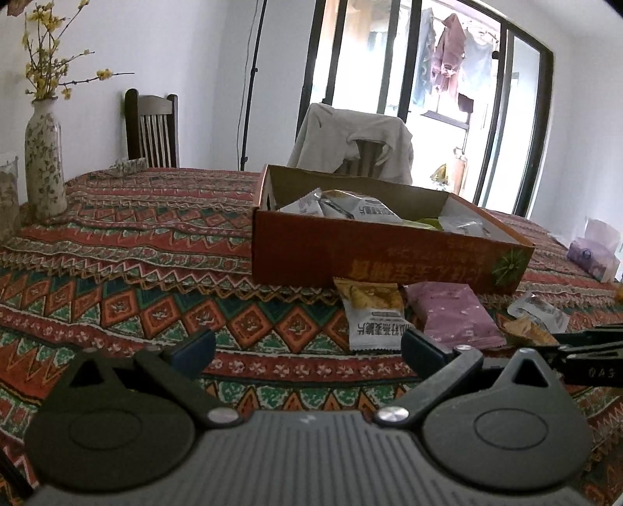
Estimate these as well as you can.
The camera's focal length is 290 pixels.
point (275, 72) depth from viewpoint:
165 cm
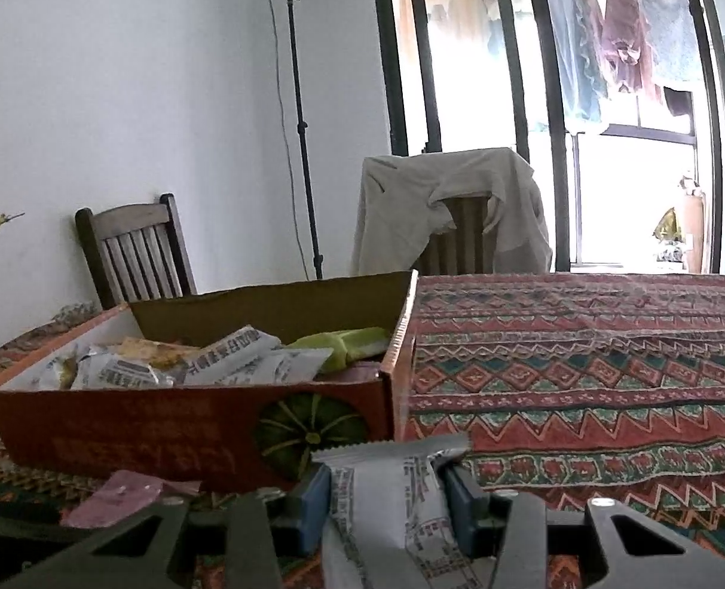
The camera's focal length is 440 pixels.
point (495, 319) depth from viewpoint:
46 cm
